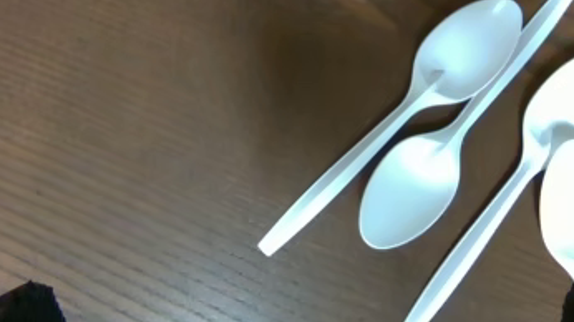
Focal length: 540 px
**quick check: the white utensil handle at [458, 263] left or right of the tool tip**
Right.

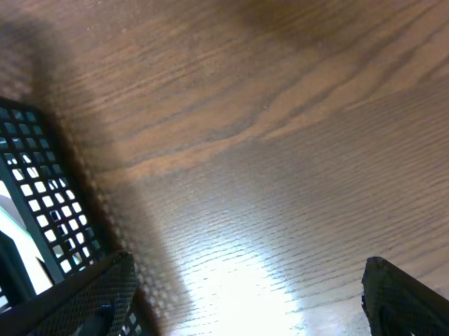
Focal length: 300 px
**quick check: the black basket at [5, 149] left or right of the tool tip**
Left.

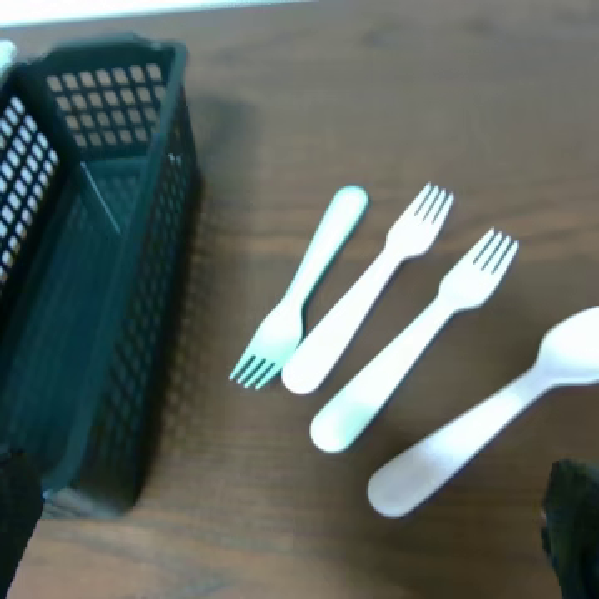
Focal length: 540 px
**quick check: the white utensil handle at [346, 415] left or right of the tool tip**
Right.

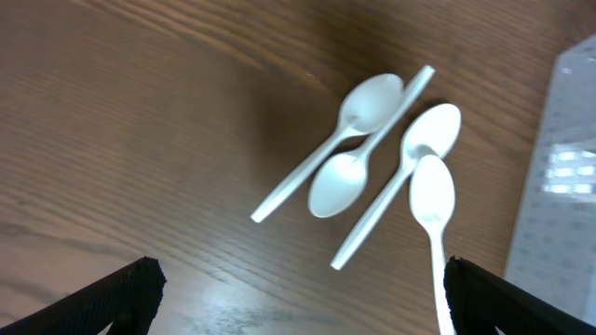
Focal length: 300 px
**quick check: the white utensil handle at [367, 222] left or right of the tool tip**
Right.

